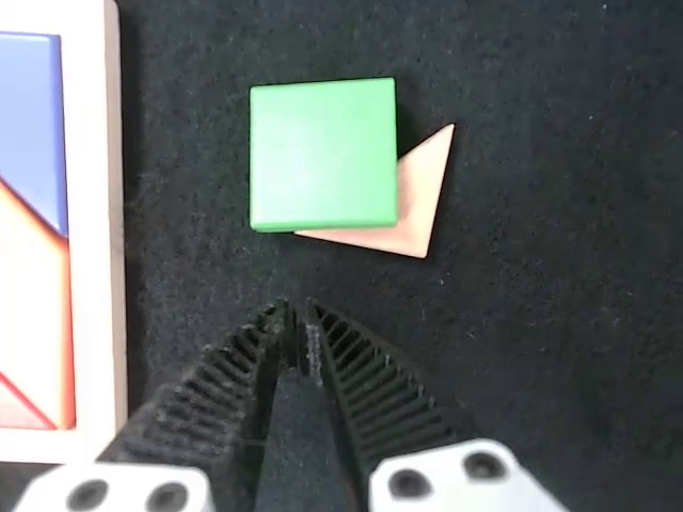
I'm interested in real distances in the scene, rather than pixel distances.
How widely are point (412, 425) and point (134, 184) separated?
0.091m

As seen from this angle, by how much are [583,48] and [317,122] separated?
7.3 centimetres

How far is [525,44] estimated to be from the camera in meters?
0.125

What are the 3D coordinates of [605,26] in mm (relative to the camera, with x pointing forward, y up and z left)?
(125, 57, -70)

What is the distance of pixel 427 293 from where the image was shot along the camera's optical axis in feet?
0.441

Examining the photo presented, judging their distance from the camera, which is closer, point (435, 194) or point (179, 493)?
point (179, 493)

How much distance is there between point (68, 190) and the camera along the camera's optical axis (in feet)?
0.404

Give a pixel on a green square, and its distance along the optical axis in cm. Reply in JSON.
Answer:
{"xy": [322, 153], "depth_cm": 11.4}

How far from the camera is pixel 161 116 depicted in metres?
0.125

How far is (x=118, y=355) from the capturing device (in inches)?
5.19

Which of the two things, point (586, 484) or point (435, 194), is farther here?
point (586, 484)

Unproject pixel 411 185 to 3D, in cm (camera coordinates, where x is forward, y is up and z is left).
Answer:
(12.2, 1.6, -1.9)

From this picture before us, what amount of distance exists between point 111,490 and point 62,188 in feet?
0.263

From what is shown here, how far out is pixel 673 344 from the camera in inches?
5.49

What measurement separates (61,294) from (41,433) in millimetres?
40

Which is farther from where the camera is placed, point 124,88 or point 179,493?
point 124,88

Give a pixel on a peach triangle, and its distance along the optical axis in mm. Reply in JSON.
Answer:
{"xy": [424, 198], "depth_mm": 122}

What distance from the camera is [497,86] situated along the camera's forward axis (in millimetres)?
127

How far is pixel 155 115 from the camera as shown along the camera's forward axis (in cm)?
12.5
